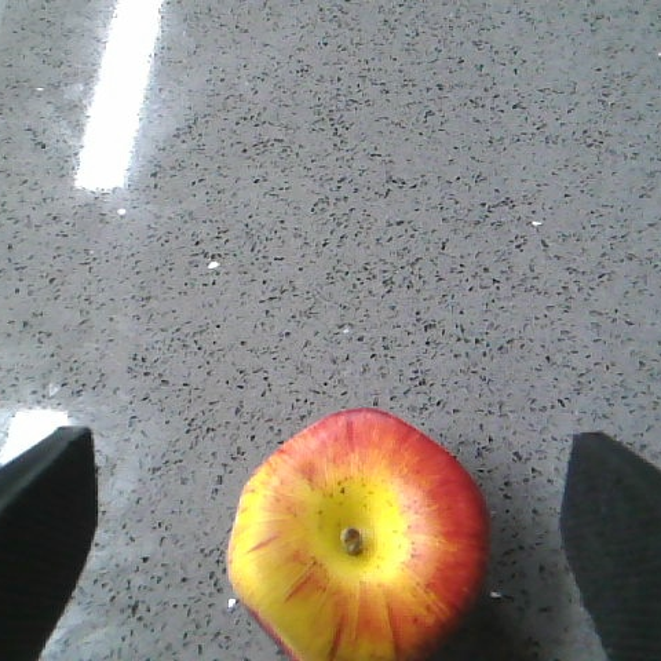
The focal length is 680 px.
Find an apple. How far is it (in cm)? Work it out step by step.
Location: (357, 551)
Edges: (270, 456), (449, 634)
Size in the image = sqrt((449 - 270)^2 + (634 - 456)^2) = 252 px
True size: about 6.0 cm
Distance from the camera = focal length * true size / size in the image = 680 * 6.0 / 252 = 16.2 cm
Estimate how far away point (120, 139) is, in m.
0.306
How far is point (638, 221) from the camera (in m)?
0.277
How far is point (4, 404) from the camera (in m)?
0.250
